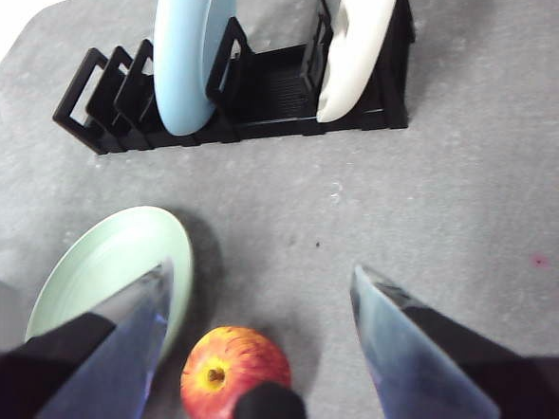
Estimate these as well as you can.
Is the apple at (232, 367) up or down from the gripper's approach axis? For pointing at the apple at (232, 367), the required vertical shift in gripper coordinates is down.
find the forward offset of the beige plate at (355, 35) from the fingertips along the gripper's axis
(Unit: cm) I'd say 18.3 cm.
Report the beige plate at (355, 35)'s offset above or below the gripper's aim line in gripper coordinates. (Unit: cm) In gripper coordinates, the vertical correction needed to align with the beige plate at (355, 35) is 6.6 cm up.
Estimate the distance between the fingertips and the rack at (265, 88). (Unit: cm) 37.6 cm away.
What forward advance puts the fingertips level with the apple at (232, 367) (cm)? Around 10.2 cm to go.
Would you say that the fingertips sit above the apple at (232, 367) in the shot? Yes.
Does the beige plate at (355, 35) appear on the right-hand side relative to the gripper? yes
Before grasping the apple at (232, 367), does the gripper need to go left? yes
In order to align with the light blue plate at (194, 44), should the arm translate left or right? Left!
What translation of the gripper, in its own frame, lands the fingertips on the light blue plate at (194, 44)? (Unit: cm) It's 5.6 cm to the left, 5.7 cm up and 25.9 cm forward.
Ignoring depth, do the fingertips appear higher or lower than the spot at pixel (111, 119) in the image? The fingertips are lower in the image.
